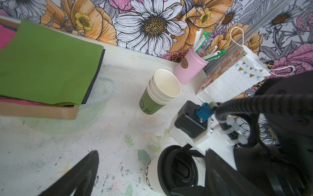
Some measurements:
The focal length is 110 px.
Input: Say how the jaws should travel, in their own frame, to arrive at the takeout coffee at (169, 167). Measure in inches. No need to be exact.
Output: Right by 1 inch, down by 5 inches, forward by 2 inches
